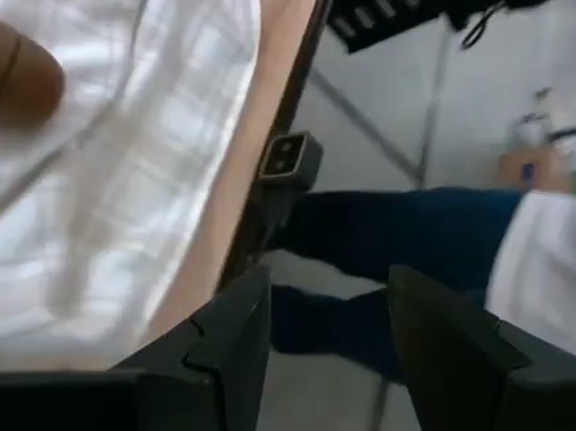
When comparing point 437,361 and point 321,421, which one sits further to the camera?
point 321,421

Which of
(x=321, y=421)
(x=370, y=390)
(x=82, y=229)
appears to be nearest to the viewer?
(x=82, y=229)

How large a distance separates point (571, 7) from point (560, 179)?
3.50 m

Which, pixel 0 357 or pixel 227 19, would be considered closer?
pixel 0 357

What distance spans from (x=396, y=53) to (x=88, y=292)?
230.4cm

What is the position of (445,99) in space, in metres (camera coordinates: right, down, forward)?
(0.977, -0.718, 2.623)

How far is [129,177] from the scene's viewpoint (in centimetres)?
30.0

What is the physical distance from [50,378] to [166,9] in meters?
0.35

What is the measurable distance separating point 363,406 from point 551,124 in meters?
3.47

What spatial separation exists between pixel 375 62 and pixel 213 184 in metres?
1.96

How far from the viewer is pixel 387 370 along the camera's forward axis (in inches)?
26.01

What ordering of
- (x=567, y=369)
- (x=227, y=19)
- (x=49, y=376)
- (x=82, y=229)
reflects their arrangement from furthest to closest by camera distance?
(x=227, y=19) → (x=82, y=229) → (x=567, y=369) → (x=49, y=376)

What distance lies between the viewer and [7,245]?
0.24 meters

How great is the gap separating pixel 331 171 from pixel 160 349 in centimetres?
176.3

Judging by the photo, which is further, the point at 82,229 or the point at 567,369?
the point at 82,229

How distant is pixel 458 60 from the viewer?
279.5cm

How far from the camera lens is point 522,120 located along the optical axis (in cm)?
359.5

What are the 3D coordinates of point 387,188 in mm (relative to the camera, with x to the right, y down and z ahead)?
(485, -132, 2084)

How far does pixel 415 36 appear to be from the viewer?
241.7cm

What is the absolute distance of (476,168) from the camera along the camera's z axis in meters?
2.85

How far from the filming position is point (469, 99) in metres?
2.87

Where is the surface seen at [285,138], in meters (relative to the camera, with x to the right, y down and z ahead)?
(-0.002, -0.069, 0.384)

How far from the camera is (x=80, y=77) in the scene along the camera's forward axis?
0.899 ft
